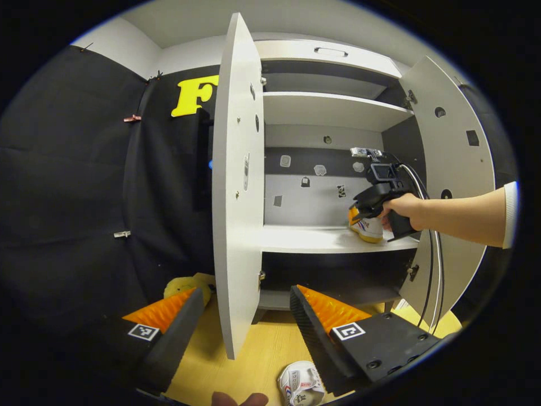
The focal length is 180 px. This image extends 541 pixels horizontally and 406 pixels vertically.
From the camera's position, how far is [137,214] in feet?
2.500

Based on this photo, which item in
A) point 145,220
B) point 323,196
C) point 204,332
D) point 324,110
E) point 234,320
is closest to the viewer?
point 234,320

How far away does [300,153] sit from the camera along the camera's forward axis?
0.681m

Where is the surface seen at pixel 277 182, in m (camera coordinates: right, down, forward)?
(0.029, -0.091, 0.700)

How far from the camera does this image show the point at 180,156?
803mm

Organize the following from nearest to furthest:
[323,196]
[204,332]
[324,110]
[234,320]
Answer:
1. [234,320]
2. [204,332]
3. [324,110]
4. [323,196]

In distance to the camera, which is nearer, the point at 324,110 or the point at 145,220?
the point at 324,110

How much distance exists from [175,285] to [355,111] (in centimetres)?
91.7

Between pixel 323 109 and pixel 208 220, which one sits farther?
pixel 208 220

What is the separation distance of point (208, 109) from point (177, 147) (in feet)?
0.924

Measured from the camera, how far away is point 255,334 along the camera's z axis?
417 millimetres

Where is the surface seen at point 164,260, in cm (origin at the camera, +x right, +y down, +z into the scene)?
(-56.6, 35.8, 81.2)

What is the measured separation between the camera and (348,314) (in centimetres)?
8.7

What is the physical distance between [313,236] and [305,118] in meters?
0.467

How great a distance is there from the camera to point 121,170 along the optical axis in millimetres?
691

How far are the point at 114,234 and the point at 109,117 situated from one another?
702mm

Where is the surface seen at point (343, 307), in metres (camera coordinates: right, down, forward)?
(0.053, 0.080, 0.097)

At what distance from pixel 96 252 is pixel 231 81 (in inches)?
35.81

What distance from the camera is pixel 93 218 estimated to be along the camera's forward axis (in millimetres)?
506

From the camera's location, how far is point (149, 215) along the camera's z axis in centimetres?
78.7

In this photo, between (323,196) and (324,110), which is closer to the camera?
(324,110)

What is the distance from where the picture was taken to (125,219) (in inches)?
28.21

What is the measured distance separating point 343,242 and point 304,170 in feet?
1.173
